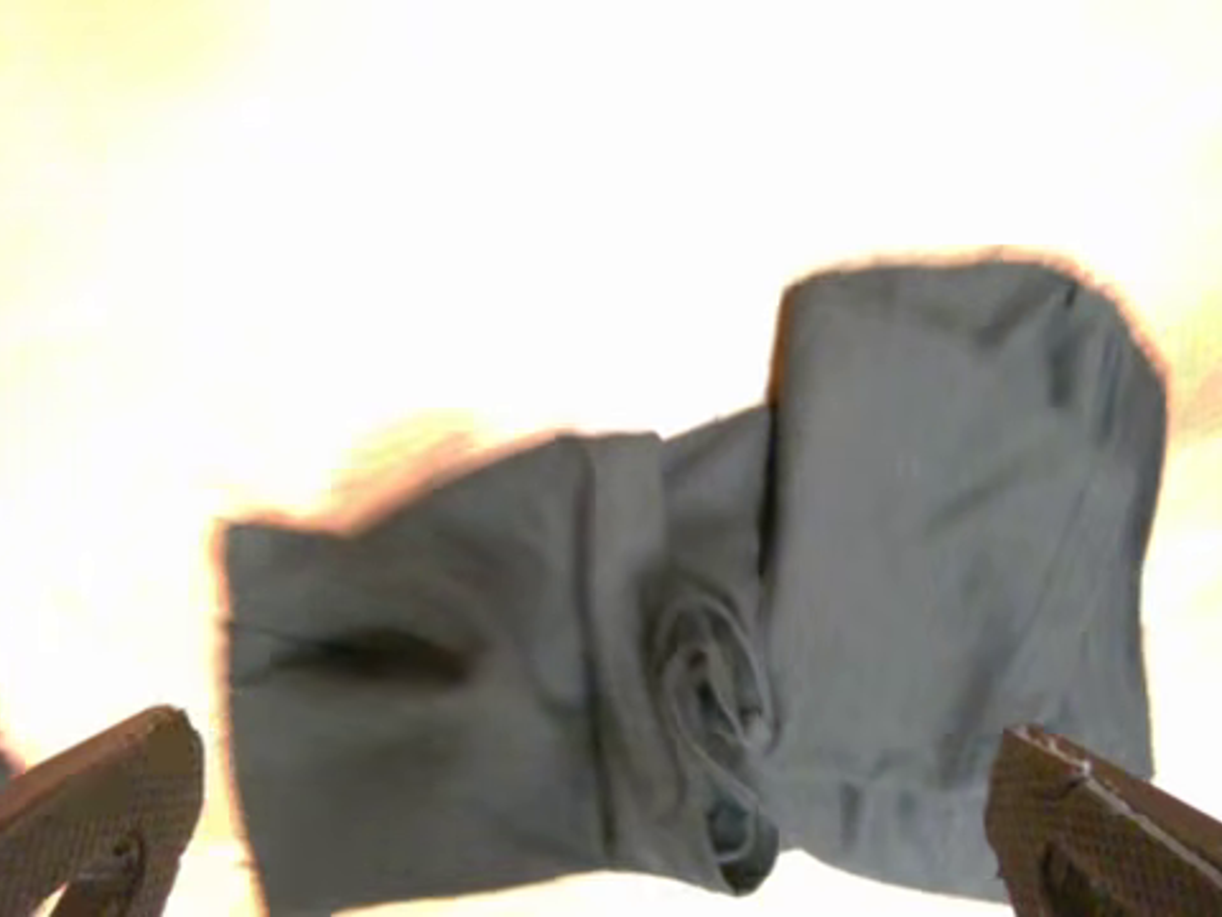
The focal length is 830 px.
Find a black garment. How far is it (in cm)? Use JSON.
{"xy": [673, 658], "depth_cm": 27.9}
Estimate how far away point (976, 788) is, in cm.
30.4
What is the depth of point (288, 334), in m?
0.340
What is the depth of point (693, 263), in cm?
34.5
